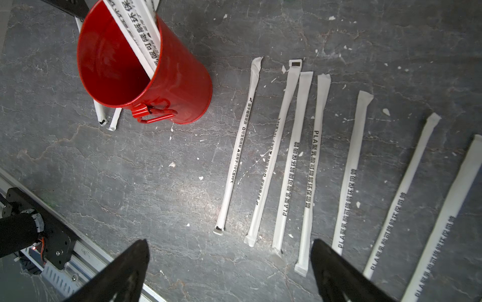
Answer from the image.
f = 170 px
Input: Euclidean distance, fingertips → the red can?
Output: 5.6in.
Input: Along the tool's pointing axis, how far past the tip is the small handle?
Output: 4.3in.
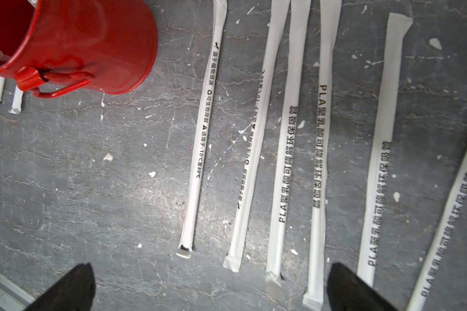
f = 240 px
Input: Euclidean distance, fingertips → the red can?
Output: 5.6in.
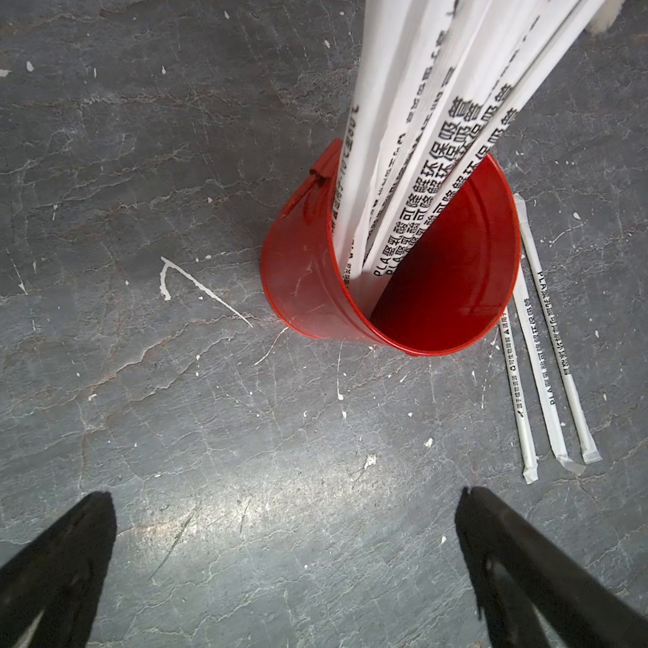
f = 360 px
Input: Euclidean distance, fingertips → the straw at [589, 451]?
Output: 14.6in.
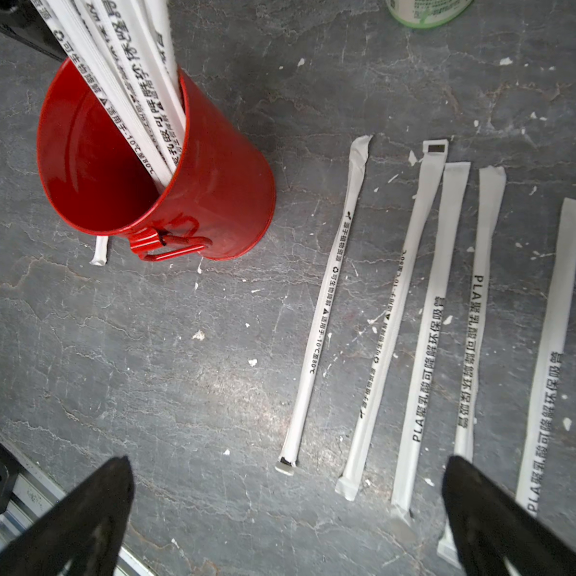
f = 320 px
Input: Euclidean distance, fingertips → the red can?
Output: 5.2in.
